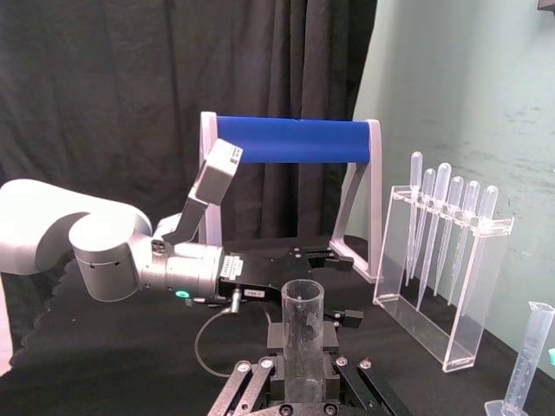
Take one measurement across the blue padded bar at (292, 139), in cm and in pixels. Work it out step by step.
Physical span: about 6.7 cm
Endpoints: (292, 162), (293, 118)
Apparent span = sqrt((293 - 292)^2 + (162 - 118)^2) = 44 px
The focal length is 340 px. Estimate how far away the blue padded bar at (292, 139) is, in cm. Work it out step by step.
Distance from the camera = focal length * physical span / apparent span = 340 * 6.7 / 44 = 51.8 cm
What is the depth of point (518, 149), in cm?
71.1
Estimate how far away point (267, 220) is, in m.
1.08
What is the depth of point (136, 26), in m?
1.02
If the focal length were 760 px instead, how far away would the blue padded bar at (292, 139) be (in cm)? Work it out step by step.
Distance from the camera = focal length * physical span / apparent span = 760 * 6.7 / 44 = 115.7 cm
